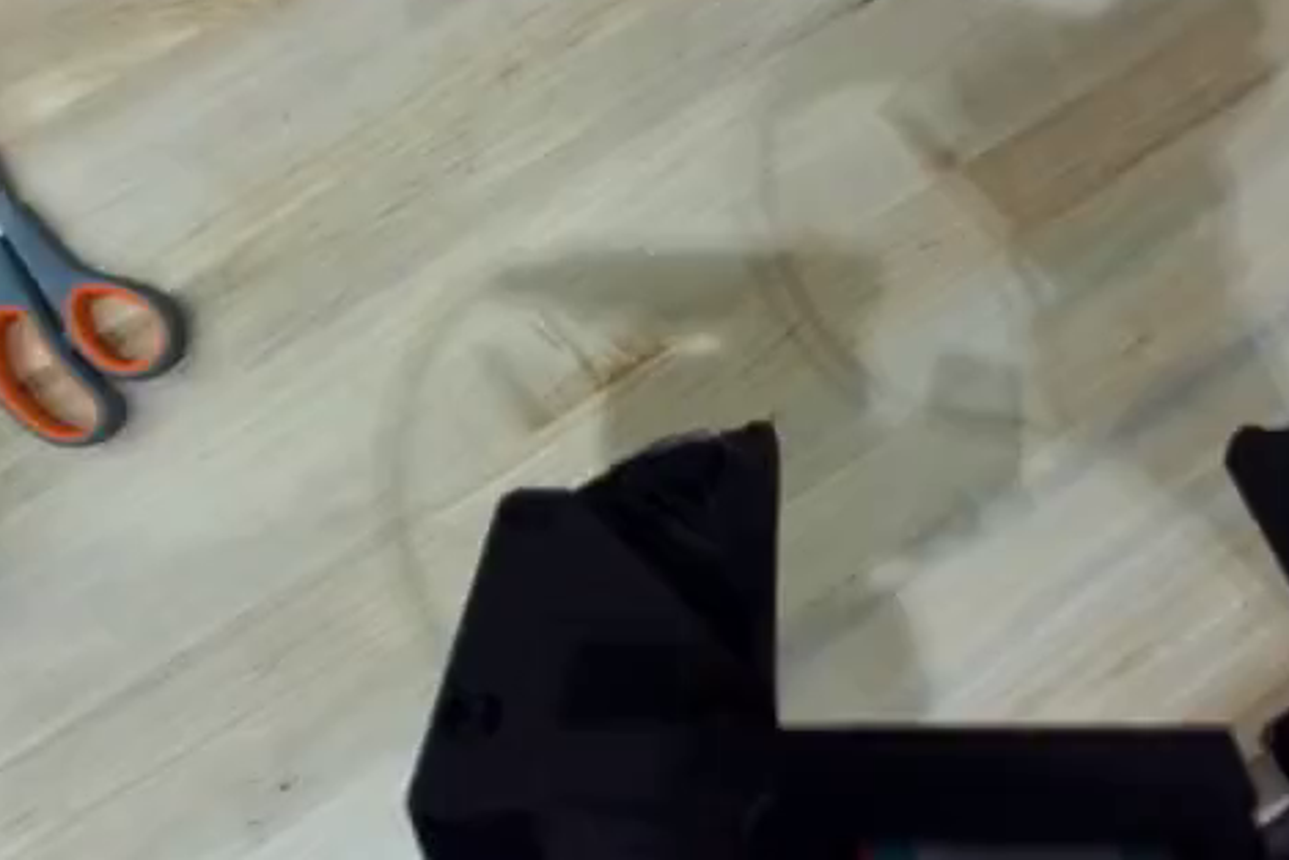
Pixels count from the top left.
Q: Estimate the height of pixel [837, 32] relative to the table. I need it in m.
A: ~0.00 m
